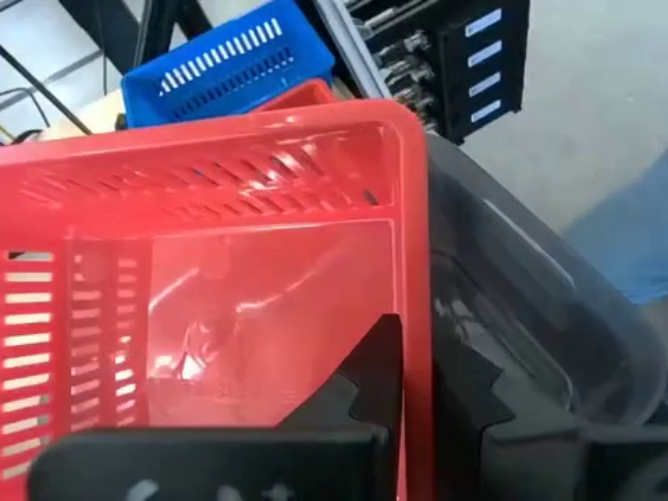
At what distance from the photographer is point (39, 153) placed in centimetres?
11.0

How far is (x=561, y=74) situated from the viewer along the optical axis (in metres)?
1.508

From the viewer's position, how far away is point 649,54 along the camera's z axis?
1.444 meters

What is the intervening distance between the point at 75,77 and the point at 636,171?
95.70 inches

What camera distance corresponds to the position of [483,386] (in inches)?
2.65

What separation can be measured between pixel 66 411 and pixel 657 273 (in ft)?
1.919

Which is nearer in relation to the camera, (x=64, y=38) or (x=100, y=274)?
(x=100, y=274)

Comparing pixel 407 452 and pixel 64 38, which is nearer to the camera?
pixel 407 452

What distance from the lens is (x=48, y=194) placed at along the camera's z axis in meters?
0.137

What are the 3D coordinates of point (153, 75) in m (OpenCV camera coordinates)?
(-0.145, -0.141, 0.373)

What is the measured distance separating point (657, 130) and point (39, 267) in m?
1.608

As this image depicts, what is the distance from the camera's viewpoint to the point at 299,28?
0.351 metres

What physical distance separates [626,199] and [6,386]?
0.610m

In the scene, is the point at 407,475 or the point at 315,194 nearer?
the point at 407,475

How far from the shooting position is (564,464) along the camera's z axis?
1.47 inches

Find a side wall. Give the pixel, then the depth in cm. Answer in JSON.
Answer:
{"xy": [414, 327], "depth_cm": 8.0}

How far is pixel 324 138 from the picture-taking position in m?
0.096

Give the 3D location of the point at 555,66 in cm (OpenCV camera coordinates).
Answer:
(78.1, -64.9, 153.2)

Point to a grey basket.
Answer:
(535,340)
